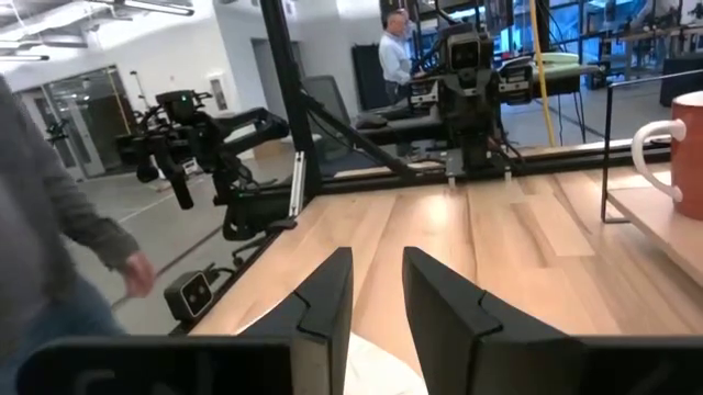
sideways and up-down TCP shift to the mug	Right by 315mm, up by 1mm
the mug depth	344mm
